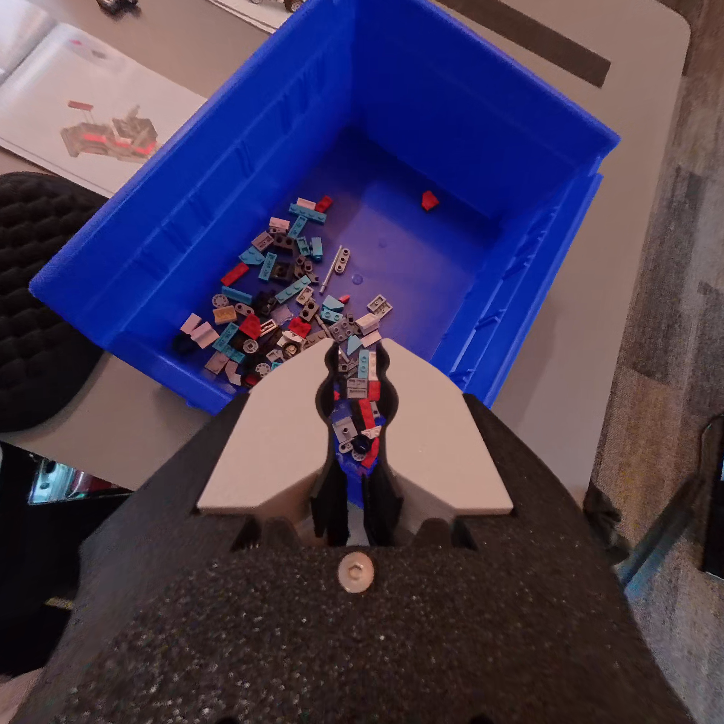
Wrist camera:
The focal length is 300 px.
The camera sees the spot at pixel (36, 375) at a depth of 0.201 m.
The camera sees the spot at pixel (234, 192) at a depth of 0.209 m.
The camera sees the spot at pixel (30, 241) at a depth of 0.214 m.
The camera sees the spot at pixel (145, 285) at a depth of 0.186 m.
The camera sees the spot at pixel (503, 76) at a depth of 0.206 m.
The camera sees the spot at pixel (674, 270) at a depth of 1.241 m.
